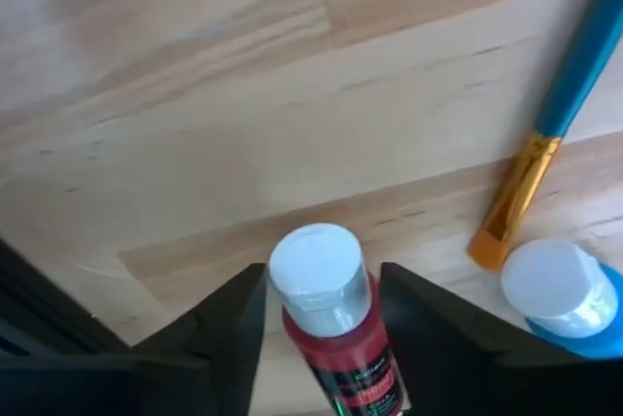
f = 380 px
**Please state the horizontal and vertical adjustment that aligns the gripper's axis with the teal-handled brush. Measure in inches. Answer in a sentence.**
Shift it 2.2 inches right and 2.6 inches up.

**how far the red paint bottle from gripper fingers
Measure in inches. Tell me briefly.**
0.4 inches from the fingertips.

